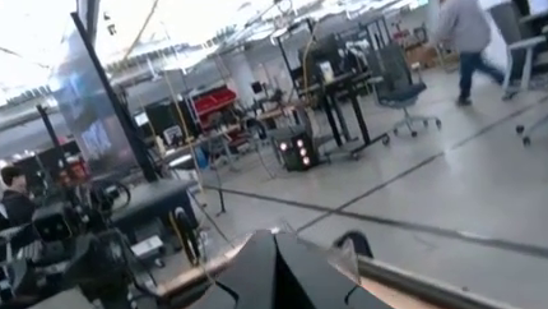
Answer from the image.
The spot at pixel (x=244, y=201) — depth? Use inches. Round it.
192 in
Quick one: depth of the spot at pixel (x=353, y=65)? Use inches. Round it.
189 in
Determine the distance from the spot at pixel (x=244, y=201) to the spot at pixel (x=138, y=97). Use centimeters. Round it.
187 cm
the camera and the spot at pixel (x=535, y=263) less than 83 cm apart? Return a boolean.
False
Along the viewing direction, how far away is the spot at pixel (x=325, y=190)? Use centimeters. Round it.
426 cm
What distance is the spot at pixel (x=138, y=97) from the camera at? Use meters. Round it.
5.13 m
